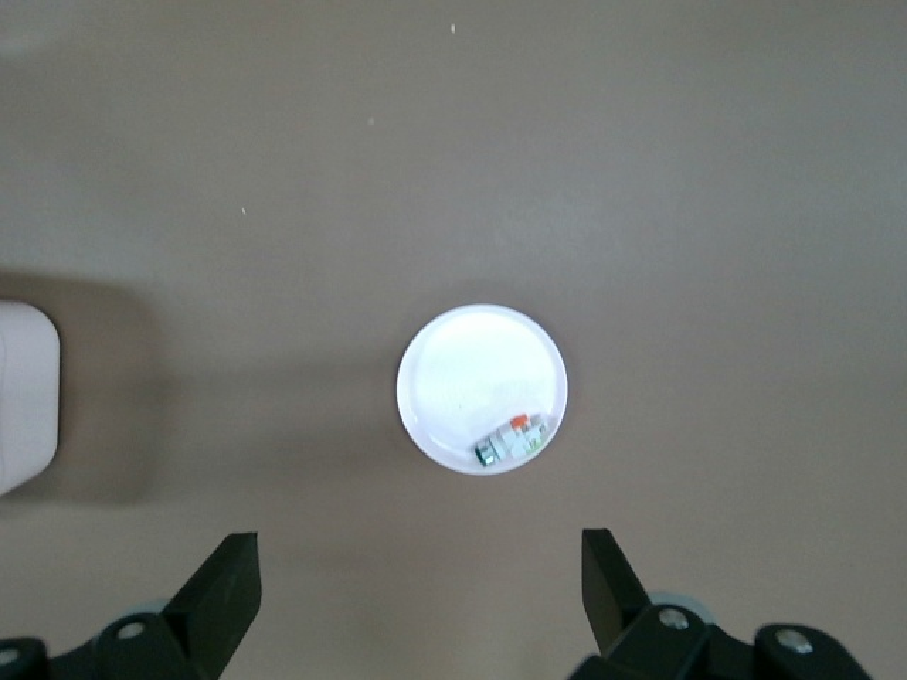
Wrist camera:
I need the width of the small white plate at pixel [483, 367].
My estimate is 185 millimetres.

